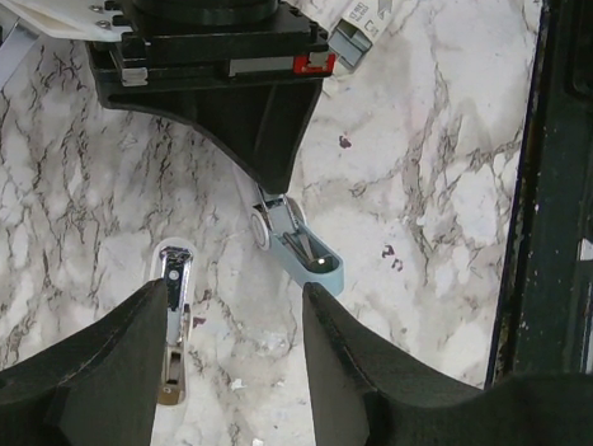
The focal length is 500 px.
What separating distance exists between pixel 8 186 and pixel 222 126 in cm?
13.4

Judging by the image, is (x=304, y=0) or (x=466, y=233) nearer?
(x=304, y=0)

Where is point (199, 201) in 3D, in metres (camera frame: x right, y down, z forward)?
(-0.060, -0.013, 0.305)

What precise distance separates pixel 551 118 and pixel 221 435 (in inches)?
13.27

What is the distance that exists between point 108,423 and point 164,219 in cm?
21.9

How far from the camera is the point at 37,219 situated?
27.3 cm

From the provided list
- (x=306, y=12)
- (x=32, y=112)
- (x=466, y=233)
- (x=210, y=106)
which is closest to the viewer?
(x=210, y=106)

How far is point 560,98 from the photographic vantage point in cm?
40.5

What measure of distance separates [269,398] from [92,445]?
0.791 feet

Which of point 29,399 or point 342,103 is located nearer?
point 29,399

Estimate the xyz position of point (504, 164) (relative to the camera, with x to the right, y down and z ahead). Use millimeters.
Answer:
(154, -43, 383)

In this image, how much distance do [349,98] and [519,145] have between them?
5.59 inches

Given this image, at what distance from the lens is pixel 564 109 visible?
0.405 m

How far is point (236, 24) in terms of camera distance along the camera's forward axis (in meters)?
0.196

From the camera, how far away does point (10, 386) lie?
0.070m

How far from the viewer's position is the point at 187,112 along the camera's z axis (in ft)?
0.720

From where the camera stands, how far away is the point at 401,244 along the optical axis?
348mm

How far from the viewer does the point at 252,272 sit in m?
0.311

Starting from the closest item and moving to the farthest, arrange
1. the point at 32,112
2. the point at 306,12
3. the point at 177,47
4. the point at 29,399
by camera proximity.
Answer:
the point at 29,399 < the point at 177,47 < the point at 32,112 < the point at 306,12

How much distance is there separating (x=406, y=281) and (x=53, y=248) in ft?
0.745

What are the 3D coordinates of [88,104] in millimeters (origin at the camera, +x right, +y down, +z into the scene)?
(-124, -71, 288)

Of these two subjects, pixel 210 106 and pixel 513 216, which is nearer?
pixel 210 106

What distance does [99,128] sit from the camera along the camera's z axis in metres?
0.289
